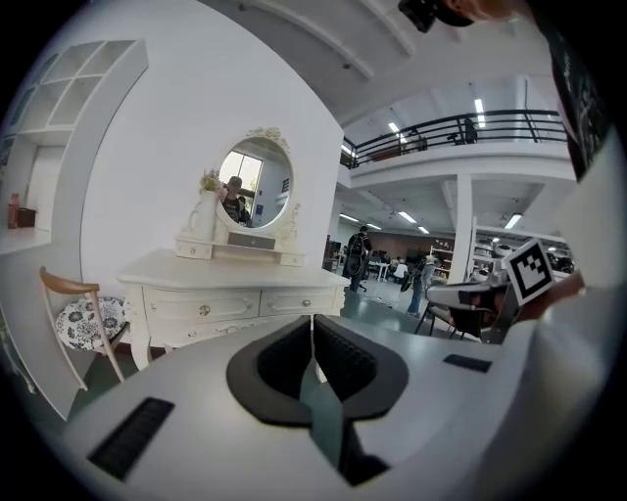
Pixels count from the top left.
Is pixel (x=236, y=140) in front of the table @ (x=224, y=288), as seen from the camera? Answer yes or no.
no
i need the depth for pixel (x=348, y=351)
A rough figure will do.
7 cm
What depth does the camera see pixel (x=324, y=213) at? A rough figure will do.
117 cm
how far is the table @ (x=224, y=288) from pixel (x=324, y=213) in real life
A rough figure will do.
93 cm
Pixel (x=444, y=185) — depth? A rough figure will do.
205 cm
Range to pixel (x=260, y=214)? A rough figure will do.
89 cm
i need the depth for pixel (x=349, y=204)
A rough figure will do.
465 cm
